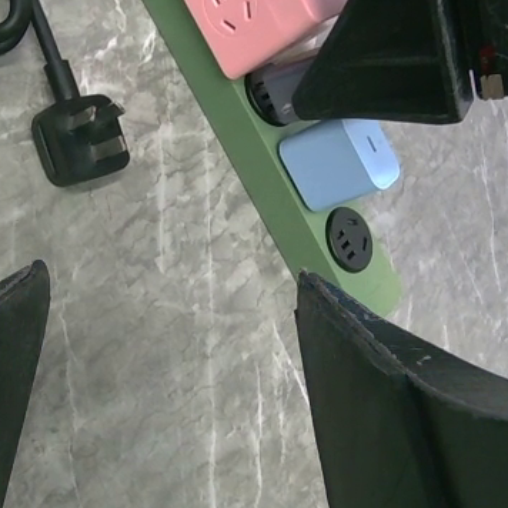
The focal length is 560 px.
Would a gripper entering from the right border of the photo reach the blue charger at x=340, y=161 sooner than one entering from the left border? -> Yes.
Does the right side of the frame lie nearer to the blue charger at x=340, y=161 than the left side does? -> Yes.
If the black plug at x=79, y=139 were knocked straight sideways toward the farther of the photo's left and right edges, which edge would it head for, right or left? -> Right.
